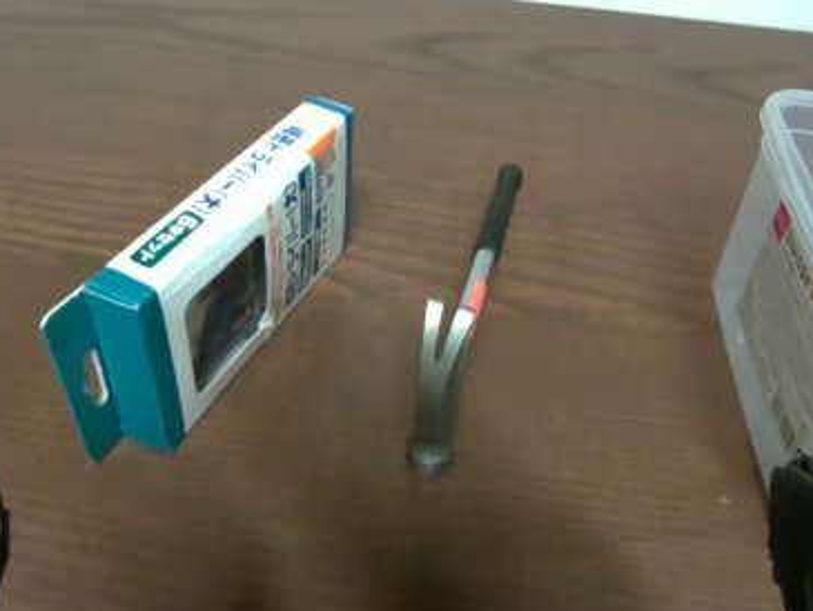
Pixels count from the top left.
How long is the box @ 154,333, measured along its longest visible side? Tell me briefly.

The actual length of the box @ 154,333 is close to 14.4 centimeters.

